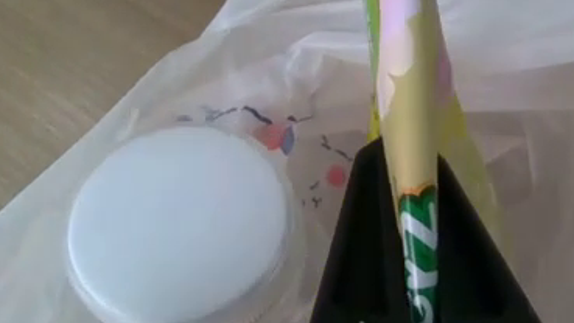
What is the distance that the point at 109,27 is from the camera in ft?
1.156

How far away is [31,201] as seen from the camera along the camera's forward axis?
0.294m

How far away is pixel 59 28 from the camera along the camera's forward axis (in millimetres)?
354

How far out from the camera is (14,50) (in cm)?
34.8

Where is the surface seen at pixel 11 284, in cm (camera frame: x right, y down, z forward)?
(-13.9, 6.3, 27.1)

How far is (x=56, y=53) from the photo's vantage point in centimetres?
34.4

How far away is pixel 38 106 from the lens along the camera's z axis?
0.325 m

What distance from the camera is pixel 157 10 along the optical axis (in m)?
0.358

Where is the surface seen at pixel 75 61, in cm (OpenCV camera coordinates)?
(-13.2, -6.3, 34.1)

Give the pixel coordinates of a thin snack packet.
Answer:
[394,19]

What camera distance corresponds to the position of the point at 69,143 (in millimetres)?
312

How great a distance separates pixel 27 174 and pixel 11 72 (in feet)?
0.254
